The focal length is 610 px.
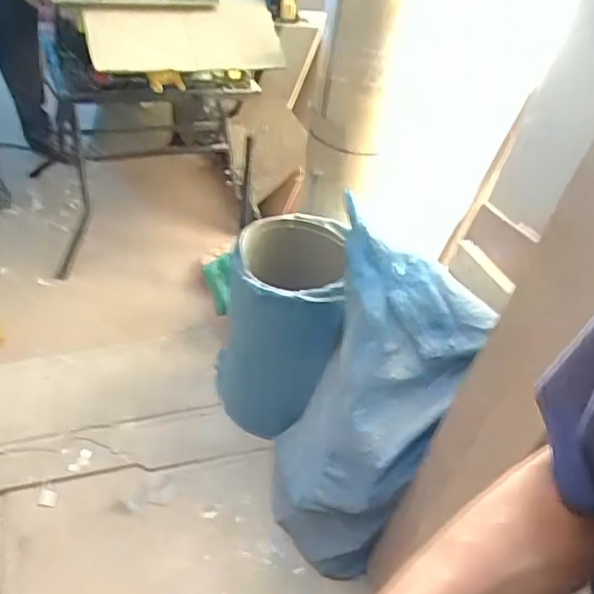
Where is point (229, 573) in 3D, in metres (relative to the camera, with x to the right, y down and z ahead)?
(-0.155, 0.632, 1.388)

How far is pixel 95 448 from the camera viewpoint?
156.4 cm

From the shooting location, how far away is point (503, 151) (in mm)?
1203

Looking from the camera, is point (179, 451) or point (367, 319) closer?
point (367, 319)

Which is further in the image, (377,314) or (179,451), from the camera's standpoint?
(179,451)

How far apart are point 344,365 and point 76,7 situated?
98.2 cm

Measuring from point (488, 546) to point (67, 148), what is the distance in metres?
2.09

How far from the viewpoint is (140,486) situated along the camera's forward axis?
1.51 metres

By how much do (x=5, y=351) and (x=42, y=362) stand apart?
0.11 meters

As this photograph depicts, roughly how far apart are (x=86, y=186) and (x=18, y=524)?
3.542 feet

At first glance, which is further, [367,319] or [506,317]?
[367,319]

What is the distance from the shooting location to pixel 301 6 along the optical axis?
1359 mm

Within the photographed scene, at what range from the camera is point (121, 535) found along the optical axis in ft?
4.63

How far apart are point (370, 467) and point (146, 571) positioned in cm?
57.8

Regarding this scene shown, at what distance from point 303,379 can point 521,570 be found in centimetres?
114.9

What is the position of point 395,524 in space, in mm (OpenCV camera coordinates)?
(214, 494, 1324)

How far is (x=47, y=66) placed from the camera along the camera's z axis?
182.2cm

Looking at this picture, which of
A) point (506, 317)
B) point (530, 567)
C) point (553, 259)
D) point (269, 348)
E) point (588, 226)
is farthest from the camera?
point (269, 348)

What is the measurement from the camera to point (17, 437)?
155.3 centimetres

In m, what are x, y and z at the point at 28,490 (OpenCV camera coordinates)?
(-0.642, 0.465, 1.452)

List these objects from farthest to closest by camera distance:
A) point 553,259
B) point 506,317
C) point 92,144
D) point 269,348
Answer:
point 92,144 > point 269,348 > point 506,317 > point 553,259

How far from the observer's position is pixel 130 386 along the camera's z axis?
167.0 centimetres

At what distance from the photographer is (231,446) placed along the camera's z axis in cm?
162.9
